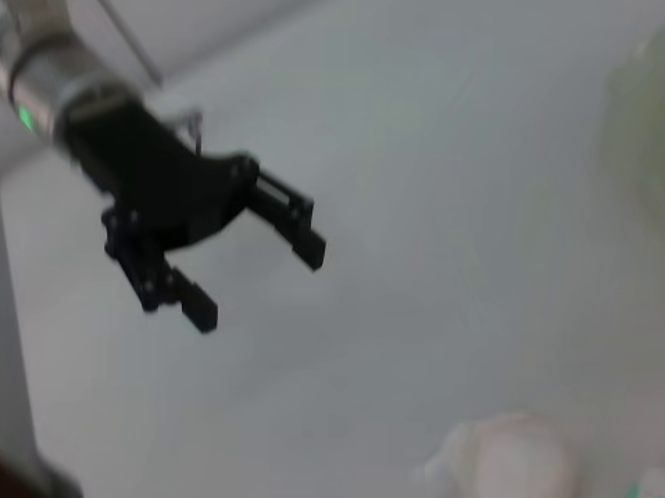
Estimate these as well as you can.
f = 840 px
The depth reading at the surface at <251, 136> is 730 millimeters.
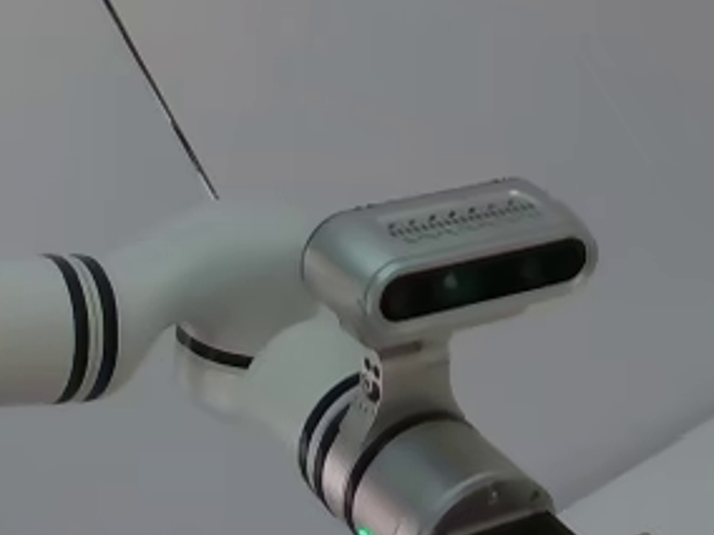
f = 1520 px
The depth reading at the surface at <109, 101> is 898 millimeters.
